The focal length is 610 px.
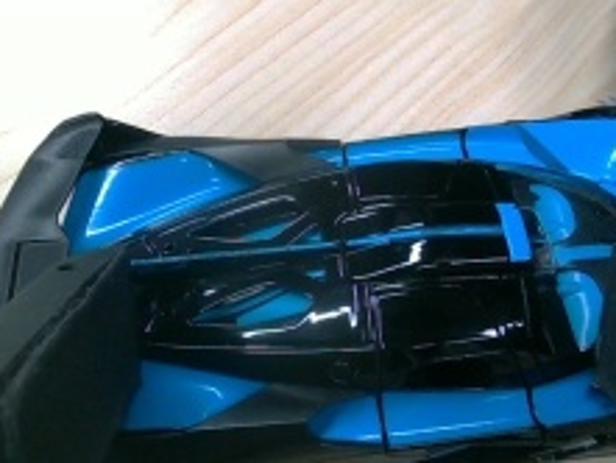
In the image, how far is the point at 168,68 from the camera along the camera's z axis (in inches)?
6.85

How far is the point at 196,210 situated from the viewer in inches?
3.93

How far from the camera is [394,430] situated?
8.7 cm

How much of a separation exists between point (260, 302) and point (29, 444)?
0.128ft

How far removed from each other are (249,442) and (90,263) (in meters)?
0.034

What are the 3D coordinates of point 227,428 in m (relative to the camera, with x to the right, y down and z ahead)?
(-0.012, 0.028, 0.087)

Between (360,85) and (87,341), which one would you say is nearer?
(87,341)

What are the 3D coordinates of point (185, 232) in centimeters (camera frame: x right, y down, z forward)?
(-2.0, 0.0, 9.7)

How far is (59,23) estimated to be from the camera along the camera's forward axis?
0.184 m

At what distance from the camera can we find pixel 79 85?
0.171 m

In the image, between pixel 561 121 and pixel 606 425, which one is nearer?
pixel 606 425

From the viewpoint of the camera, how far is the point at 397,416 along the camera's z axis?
8.7 cm

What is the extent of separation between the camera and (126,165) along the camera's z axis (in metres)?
0.103

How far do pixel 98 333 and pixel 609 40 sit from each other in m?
0.168

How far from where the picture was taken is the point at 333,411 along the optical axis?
87 millimetres

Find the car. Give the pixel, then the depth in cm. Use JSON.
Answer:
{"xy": [388, 297], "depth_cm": 9.0}

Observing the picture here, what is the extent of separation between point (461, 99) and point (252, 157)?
8.4 centimetres

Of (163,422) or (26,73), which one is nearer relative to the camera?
(163,422)
